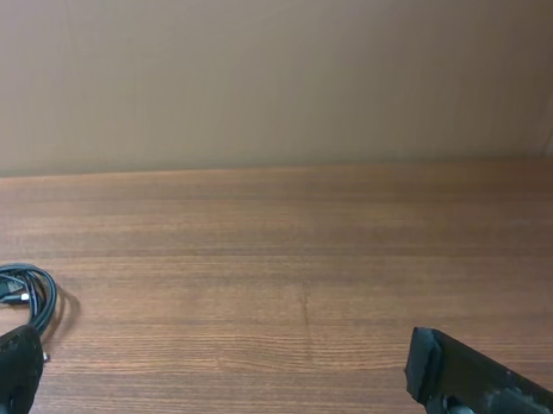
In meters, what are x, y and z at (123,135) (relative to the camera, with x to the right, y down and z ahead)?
(-0.246, -0.116, 0.595)

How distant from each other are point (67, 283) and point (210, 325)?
0.535 ft

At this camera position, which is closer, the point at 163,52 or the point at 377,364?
the point at 377,364

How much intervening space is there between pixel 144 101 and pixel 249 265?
32.8cm

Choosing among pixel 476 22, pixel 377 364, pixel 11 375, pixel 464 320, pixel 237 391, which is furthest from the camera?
pixel 476 22

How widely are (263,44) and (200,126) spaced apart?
155 mm

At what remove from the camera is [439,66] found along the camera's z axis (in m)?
0.599

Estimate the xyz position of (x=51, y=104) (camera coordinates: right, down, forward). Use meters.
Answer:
(-0.347, -0.160, 0.557)

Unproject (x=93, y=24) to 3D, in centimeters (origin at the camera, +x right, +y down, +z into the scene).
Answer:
(-25.7, -25.8, 51.2)

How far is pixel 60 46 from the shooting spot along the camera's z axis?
0.520 m

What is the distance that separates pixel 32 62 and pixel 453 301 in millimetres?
617

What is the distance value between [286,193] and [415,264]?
7.96 inches

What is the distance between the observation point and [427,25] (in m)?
0.568

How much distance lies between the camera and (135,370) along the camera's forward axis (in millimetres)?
293

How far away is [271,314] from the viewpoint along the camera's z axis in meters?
0.351

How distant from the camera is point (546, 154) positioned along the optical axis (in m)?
0.688

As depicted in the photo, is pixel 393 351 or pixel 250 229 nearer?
pixel 393 351

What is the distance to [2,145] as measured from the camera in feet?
1.897

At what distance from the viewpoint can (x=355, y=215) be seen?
0.505 m

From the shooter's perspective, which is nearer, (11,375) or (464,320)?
(11,375)

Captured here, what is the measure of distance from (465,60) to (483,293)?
37.6cm

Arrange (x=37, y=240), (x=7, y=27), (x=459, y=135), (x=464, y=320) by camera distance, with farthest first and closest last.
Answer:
(x=459, y=135) > (x=7, y=27) > (x=37, y=240) > (x=464, y=320)

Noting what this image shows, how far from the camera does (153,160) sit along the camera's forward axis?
0.622 meters
